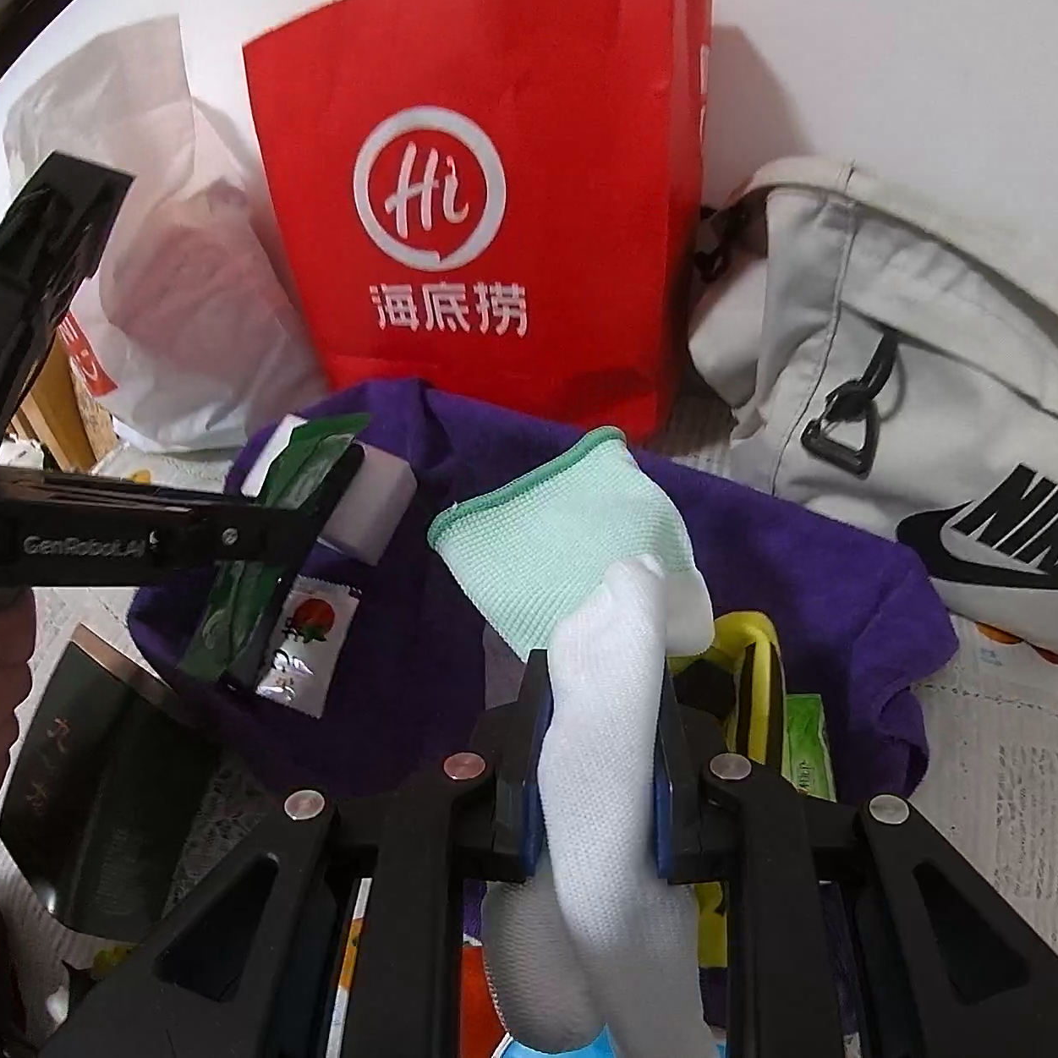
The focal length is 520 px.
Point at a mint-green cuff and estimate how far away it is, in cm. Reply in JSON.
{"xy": [587, 568], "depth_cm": 14.0}
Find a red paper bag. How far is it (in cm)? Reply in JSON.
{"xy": [485, 213], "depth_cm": 20.1}
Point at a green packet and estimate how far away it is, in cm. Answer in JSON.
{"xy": [809, 737], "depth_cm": 16.7}
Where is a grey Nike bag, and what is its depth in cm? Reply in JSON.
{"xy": [966, 433], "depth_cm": 16.9}
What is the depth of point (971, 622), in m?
0.225
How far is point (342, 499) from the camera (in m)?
0.220
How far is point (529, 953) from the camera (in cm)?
6.0
